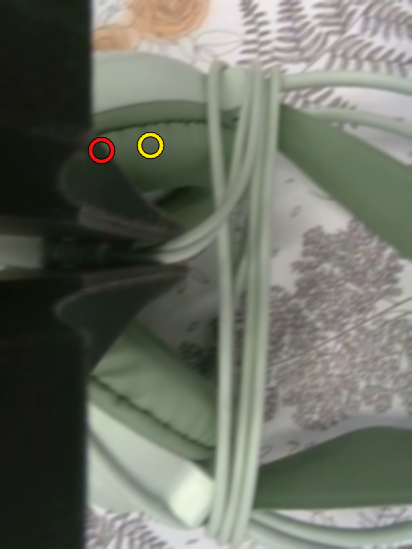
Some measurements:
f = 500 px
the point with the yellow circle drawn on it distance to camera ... 14.7 centimetres.
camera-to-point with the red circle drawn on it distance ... 8.5 centimetres.
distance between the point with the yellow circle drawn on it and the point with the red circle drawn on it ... 6.4 centimetres.
